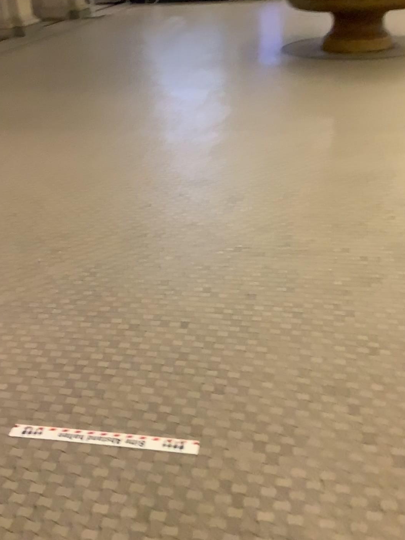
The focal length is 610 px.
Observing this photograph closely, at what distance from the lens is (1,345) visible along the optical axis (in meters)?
2.33

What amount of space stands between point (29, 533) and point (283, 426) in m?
0.77

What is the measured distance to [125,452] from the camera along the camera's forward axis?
1.82 meters

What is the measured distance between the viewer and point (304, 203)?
3.37 meters

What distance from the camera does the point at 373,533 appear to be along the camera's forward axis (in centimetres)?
155

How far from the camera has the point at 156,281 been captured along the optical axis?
2.70 m

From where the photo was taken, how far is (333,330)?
2.31 metres

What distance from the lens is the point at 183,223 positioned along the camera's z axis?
322cm

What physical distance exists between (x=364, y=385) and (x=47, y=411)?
1.04 m

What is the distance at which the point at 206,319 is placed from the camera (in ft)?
7.93

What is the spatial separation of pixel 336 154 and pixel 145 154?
1.32m

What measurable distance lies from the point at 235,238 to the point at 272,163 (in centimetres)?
112

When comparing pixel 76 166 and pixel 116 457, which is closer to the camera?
pixel 116 457

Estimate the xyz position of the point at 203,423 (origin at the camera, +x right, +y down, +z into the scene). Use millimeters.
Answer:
(2, 473, 1913)

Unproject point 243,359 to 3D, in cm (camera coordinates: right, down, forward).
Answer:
(15, 32, 218)

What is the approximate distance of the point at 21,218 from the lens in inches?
134

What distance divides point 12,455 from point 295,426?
849 millimetres

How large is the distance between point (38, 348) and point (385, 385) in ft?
4.10

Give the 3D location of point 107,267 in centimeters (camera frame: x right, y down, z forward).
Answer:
(-44, -1, 284)
